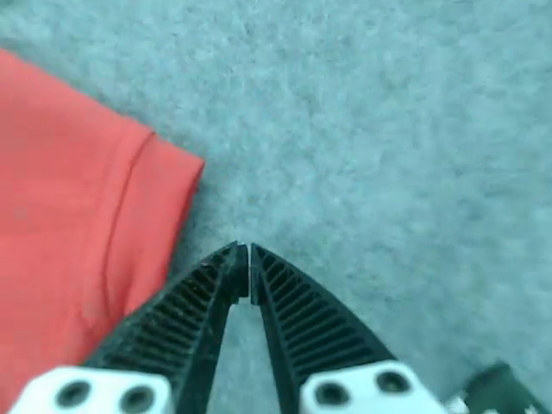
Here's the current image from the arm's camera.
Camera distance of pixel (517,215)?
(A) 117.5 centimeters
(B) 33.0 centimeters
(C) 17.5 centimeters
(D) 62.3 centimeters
C
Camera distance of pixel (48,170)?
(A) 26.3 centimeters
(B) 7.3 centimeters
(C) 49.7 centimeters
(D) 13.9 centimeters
D
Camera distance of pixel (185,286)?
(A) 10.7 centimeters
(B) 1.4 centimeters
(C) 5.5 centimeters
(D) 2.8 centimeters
A
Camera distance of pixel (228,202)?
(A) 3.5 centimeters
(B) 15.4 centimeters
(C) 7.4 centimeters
B
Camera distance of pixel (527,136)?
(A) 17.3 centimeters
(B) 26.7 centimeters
A
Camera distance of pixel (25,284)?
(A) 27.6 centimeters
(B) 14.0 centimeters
B
